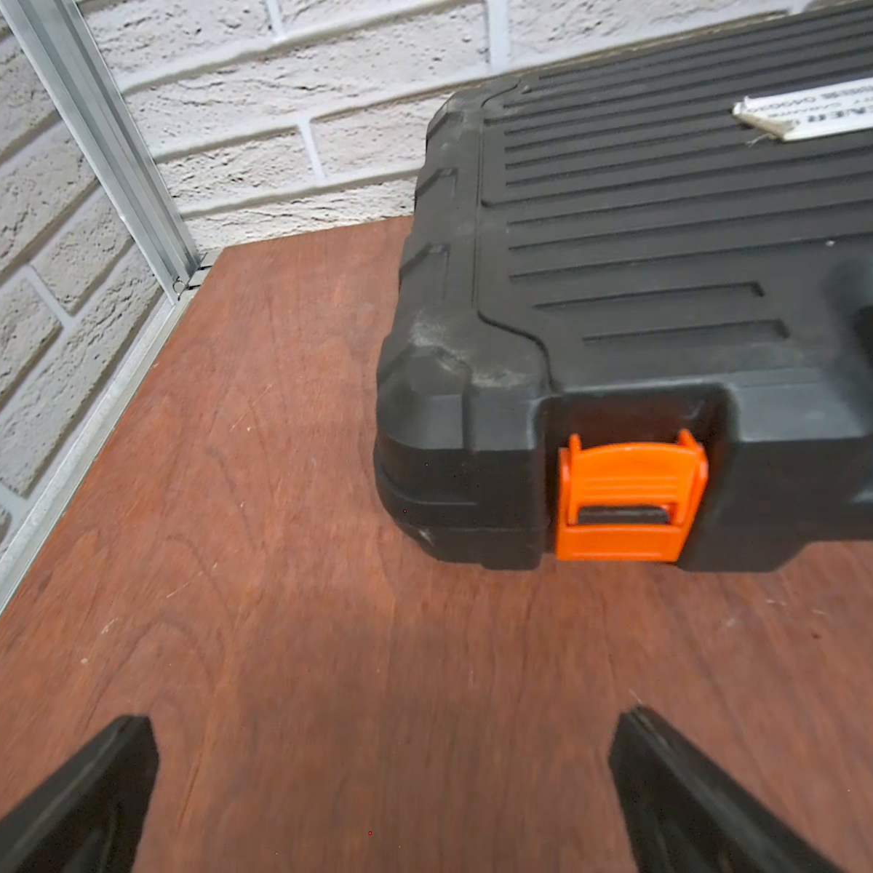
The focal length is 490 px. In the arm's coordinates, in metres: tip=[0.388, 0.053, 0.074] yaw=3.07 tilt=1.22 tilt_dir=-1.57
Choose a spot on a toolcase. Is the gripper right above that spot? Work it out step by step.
Toolcase: pixel (730, 347)
Spot straight below the gripper: (440, 796)
Gap right in the picture ≈ 0.094 m
Gap up in the picture ≈ 0.079 m
Picture right, in the arm's axes = (cos(yaw), sin(yaw)) = (cos(3.07), sin(3.07)) = (-0.997, 0.072)
Picture up, in the arm's axes = (-sin(yaw), cos(yaw)) = (-0.072, -0.997)
Move = gap right × picture right + gap up × picture up = 0.094 × (-0.997, 0.072) + 0.079 × (-0.072, -0.997) = (-0.099, -0.072) m
Target = tip + move = (0.388, 0.053) + (-0.099, -0.072) = (0.289, -0.019) m
Length of the move = √((-0.099)² + (-0.072)²) = 0.122 m
Lined up (within 0.02 m)? 0.122 ≥ 0.02, so no
